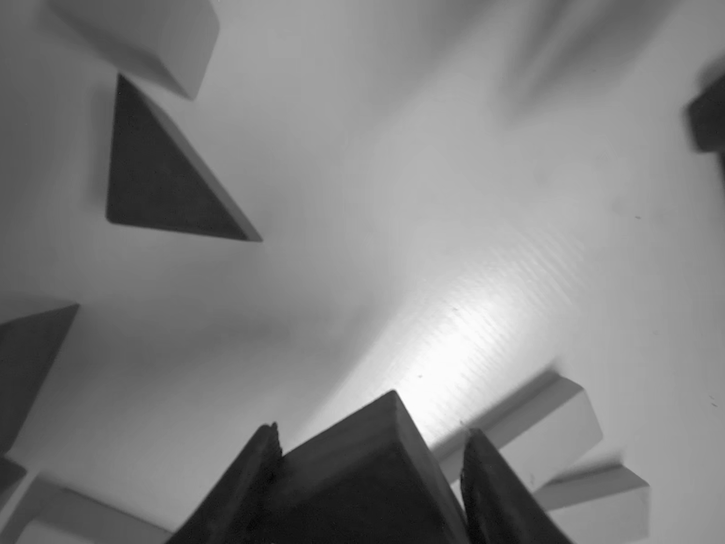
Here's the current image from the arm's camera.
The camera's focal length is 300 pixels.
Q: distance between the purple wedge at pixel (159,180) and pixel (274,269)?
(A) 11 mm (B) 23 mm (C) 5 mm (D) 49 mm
D
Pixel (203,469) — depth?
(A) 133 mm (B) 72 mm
A
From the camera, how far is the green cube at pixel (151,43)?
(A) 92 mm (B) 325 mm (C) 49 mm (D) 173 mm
A
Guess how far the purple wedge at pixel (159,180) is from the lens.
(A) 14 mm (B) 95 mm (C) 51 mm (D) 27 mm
B
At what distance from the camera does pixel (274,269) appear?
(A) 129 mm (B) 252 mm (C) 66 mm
A
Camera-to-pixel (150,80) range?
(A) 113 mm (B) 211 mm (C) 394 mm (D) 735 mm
A
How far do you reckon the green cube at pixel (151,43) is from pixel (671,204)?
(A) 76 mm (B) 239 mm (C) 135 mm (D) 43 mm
B
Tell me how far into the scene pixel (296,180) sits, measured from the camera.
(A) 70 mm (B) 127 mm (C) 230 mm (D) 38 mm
B
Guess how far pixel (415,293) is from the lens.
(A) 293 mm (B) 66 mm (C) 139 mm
C
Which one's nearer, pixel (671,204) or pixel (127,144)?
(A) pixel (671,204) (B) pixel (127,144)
B
